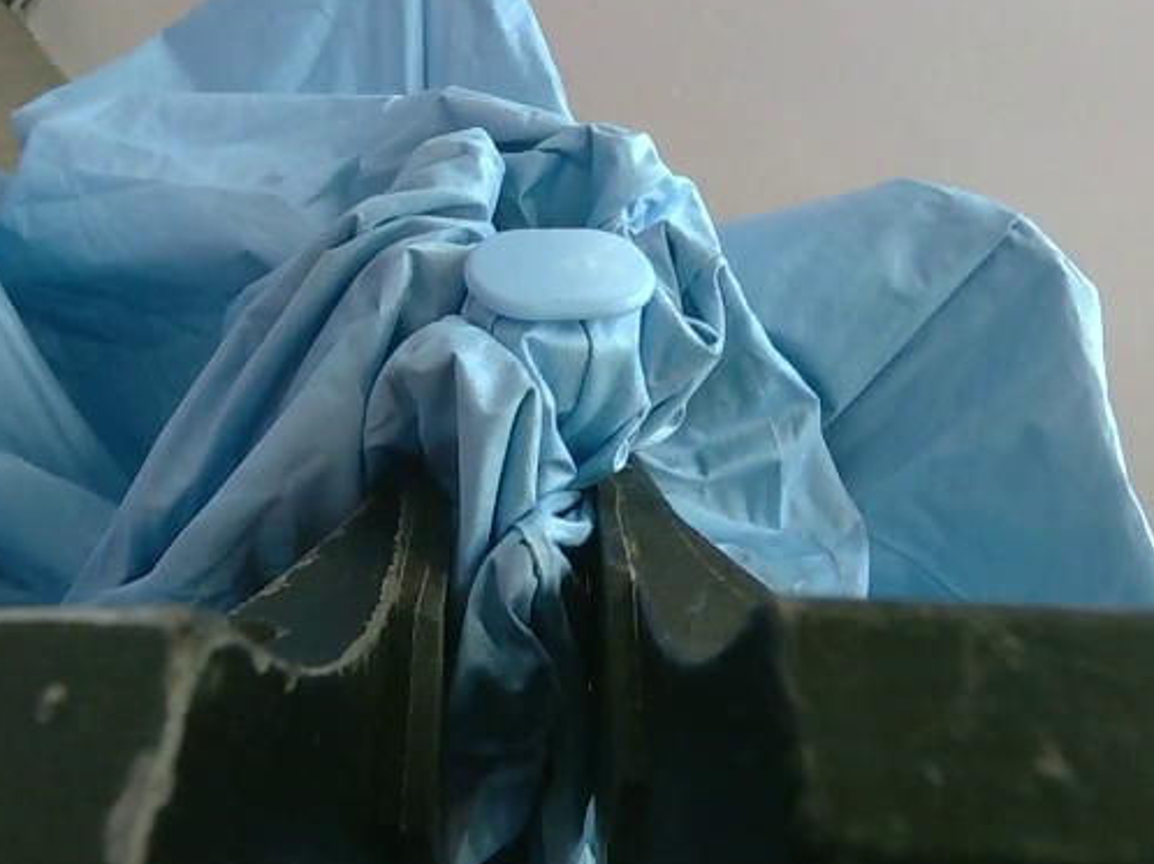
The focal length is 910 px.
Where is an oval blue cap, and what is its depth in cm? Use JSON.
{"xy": [550, 272], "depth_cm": 12.0}
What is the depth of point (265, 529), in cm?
11.8
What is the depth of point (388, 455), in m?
0.116
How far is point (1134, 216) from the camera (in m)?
0.580
